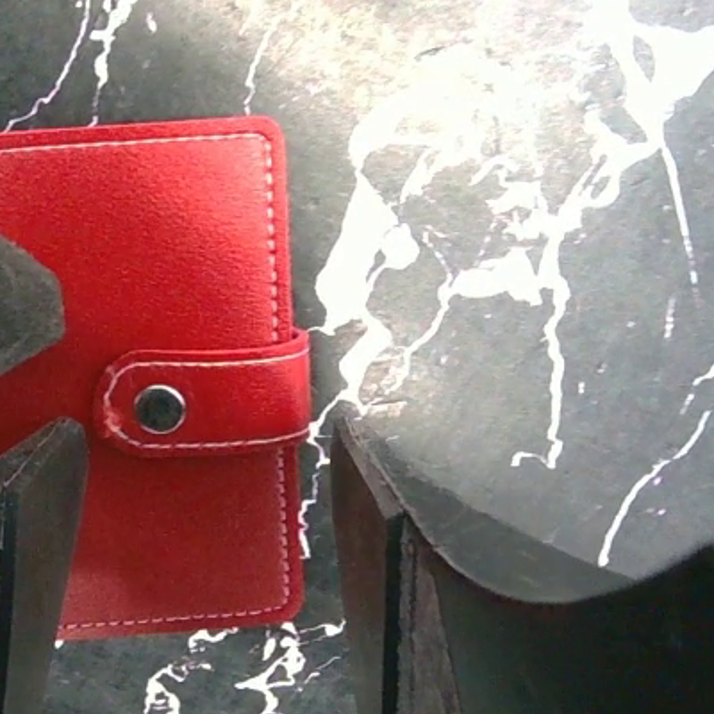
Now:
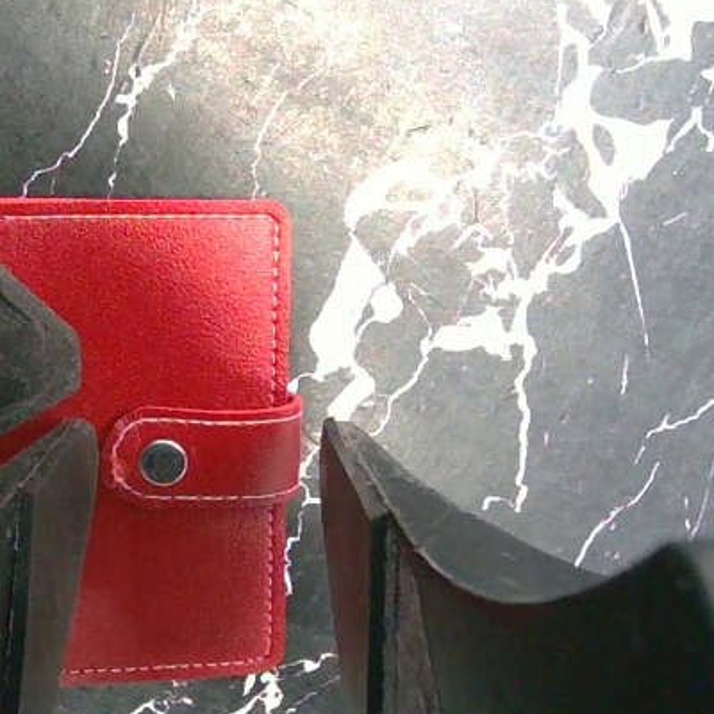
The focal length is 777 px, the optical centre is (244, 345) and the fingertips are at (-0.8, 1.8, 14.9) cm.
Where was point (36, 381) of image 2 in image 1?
[11, 330]
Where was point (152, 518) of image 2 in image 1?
[152, 468]
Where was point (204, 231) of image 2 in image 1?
[188, 155]
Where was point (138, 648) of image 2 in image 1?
[148, 601]
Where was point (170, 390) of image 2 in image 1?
[162, 331]
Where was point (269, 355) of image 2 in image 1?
[268, 289]
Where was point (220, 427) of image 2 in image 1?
[219, 368]
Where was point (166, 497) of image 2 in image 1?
[166, 445]
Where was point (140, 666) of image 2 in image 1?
[153, 618]
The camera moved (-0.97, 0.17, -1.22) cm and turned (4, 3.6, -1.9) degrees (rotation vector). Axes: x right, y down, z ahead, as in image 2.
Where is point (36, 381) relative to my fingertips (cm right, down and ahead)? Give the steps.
In image 1: (11, 330)
Lens distortion: small
With the camera's turn undone = (11, 330) rotated by (-4, -3.6, 1.9) degrees = (-44, 376)
Disparity in x = -44 − 36 = -80 px
Pixels from centre = -44 − 244 = -288 px
Depth = (focal length × move right − pixels from centre × move ahead) / disparity = (777 × (-0.97) − (-288) × (-1.22)) / (-80) = (-753.69 − 351.36) / (-80) = -1105.05 / (-80) = 13.8 cm
Right of the camera = (x − centre x) × depth / focal length = (36 − 244) × 13.8 / 777 = -3.7 cm
Down from the camera = (y − centre y) × depth / focal length = (381 − 345) × 13.8 / 777 = 0.6 cm
From the fingertips = (right, down, depth) − fingertips = (-3.7, 0.6, 13.8) − (-0.8, 1.8, 14.9) = (-2.9, -1.2, -1.1) cm
Between the fingers? maybe
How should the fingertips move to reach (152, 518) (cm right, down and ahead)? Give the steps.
In image 1: (152, 468)
Lens distortion: small
With the camera's turn undone = (152, 468) rotated by (-4, -3.6, 1.9) degrees = (95, 522)
Disparity in x = 95 − 152 = -57 px
Pixels from centre = 95 − 244 = -149 px
Depth = (focal length × move right − pixels from centre × move ahead) / disparity = (777 × (-0.97) − (-149) × (-1.22)) / (-57) = (-753.69 − 181.78) / (-57) = -935.47 / (-57) = 16.4 cm
Right of the camera = (x − centre x) × depth / focal length = (152 − 244) × 16.4 / 777 = -1.9 cm
Down from the camera = (y − centre y) × depth / focal length = (518 − 345) × 16.4 / 777 = 3.7 cm
From the fingertips = (right, down, depth) − fingertips = (-1.9, 3.7, 16.4) − (-0.8, 1.8, 14.9) = (-1.1, 1.9, 1.5) cm
Between the fingers? no
